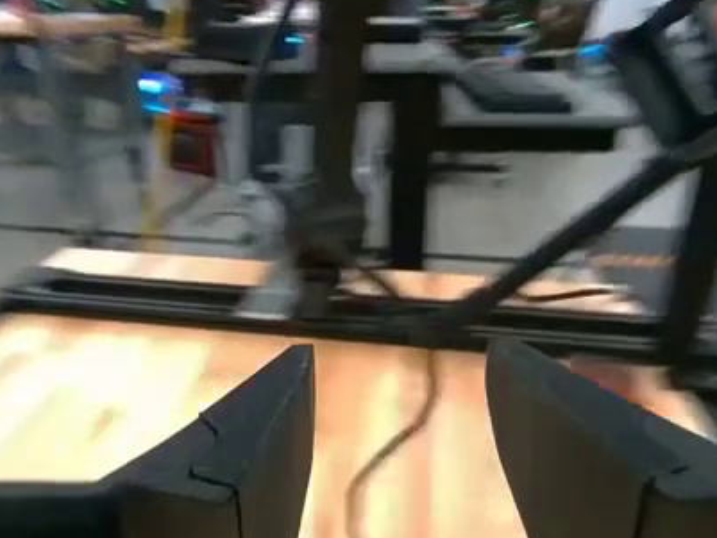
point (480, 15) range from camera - 130 inches
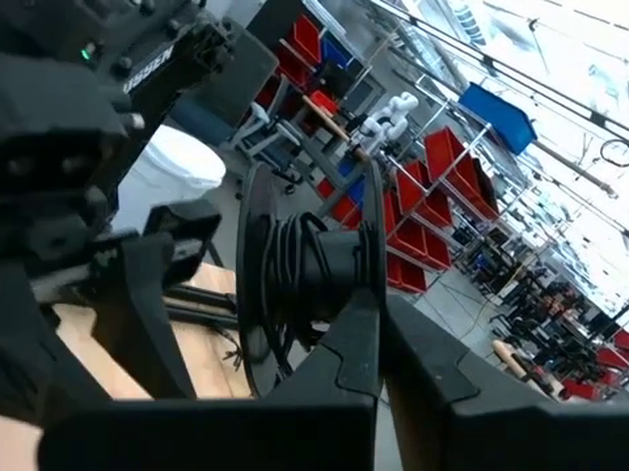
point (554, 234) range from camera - 167 inches
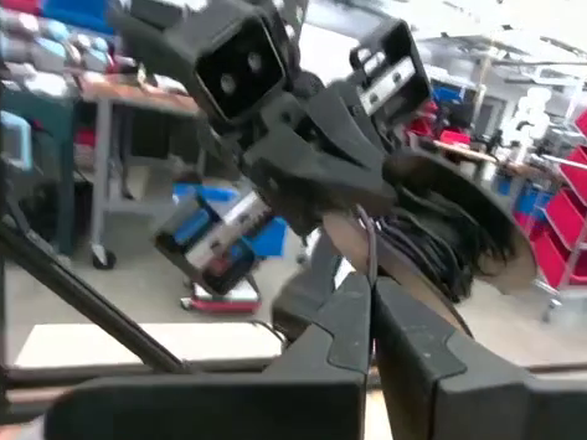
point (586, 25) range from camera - 149 inches
